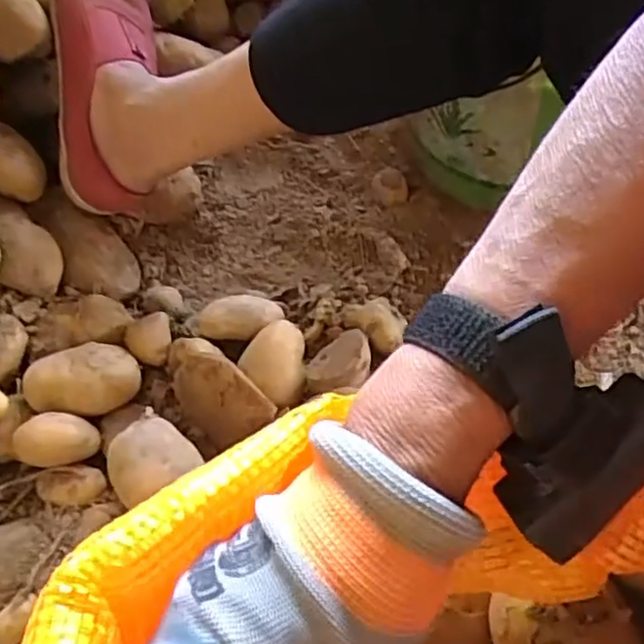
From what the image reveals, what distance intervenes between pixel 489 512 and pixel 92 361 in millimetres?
382

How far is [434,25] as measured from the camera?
396mm

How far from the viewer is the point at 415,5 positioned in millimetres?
391

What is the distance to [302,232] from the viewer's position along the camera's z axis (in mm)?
675

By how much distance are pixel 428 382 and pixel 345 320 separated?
0.378 metres

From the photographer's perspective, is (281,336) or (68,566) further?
(281,336)

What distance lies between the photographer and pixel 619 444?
0.222m

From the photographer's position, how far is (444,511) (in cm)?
20.8

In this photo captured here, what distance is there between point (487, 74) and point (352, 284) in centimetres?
25.3

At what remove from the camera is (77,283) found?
24.25 inches

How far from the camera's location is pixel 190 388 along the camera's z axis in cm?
54.9

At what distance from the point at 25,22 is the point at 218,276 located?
0.268 m

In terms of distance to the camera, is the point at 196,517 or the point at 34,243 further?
the point at 34,243

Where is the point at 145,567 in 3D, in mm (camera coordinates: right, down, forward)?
(-59, 82, 228)

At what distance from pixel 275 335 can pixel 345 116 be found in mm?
192

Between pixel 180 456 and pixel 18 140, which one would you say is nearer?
pixel 180 456

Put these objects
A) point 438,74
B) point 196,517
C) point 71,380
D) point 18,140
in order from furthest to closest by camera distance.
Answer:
point 18,140
point 71,380
point 438,74
point 196,517

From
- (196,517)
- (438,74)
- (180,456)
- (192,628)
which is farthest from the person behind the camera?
(180,456)

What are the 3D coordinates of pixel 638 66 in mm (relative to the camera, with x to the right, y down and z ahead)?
(103, -83, 216)

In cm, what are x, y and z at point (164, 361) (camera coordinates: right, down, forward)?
(-13.4, 3.3, 58.3)

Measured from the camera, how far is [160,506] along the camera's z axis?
237mm

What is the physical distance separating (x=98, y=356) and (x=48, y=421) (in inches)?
2.44

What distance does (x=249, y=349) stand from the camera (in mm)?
564
